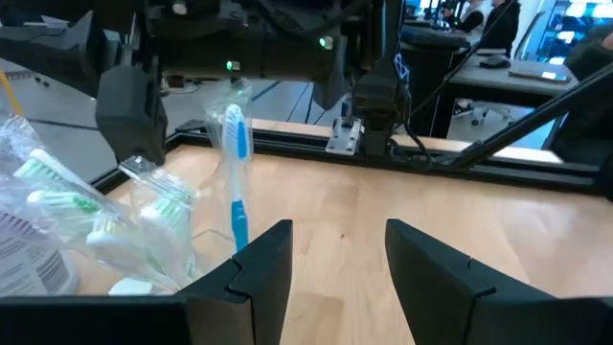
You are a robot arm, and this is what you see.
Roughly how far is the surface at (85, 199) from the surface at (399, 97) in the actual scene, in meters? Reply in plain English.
As the crow flies, the surface at (85, 199) to the surface at (399, 97) is 0.448 m.
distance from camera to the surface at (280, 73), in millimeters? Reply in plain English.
The estimated depth of the surface at (280, 73) from the camera is 210 mm.
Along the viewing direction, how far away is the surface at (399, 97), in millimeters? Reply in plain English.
The surface at (399, 97) appears at a camera distance of 482 mm.
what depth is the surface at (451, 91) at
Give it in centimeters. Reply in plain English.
In camera coordinates, the surface at (451, 91) has a depth of 95.9 cm.
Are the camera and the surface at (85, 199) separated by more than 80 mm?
yep
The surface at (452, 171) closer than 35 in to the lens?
yep
